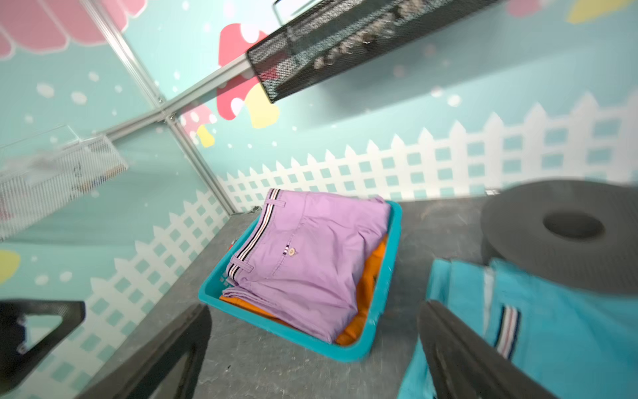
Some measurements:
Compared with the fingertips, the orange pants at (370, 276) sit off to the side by 3.4 inches right.
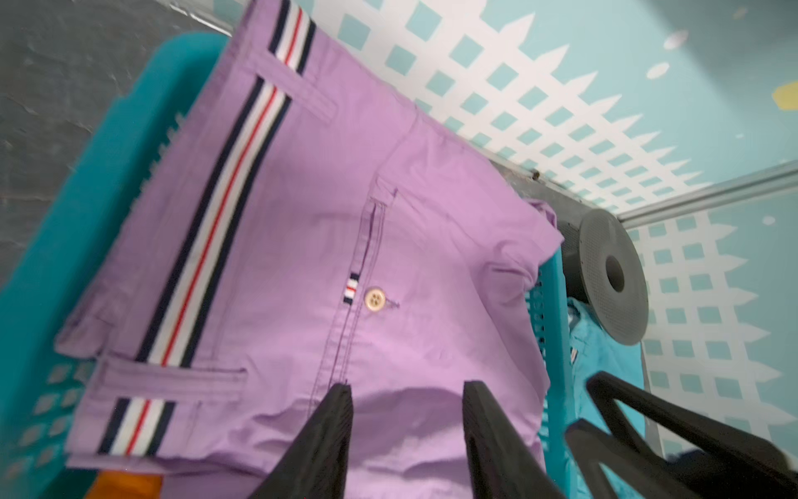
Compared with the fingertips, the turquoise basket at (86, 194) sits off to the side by 5.6 inches left.
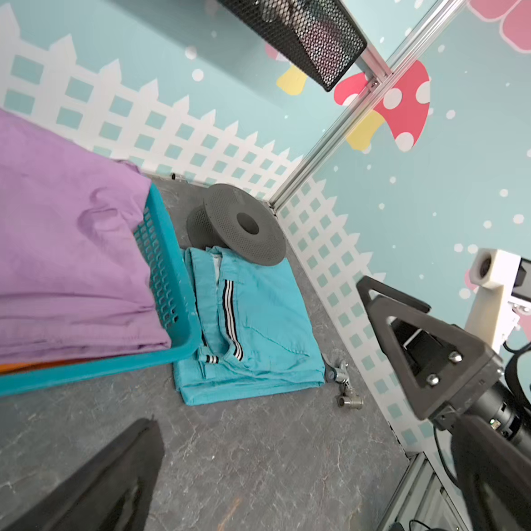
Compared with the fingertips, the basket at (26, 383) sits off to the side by 7.9 inches left.
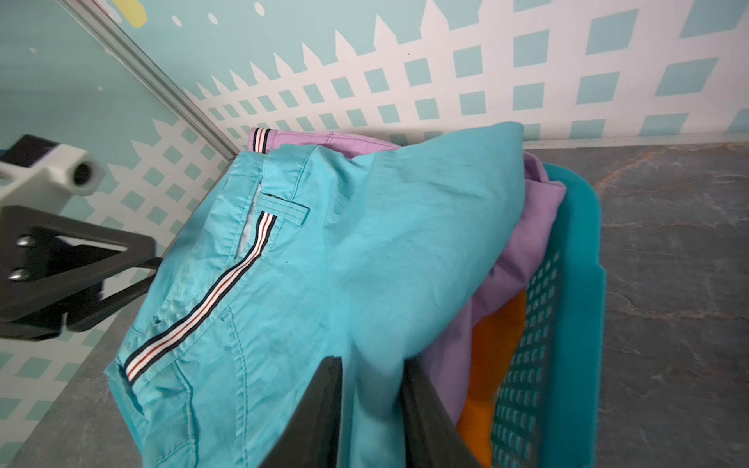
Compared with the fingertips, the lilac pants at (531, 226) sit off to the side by 3.6 inches right.
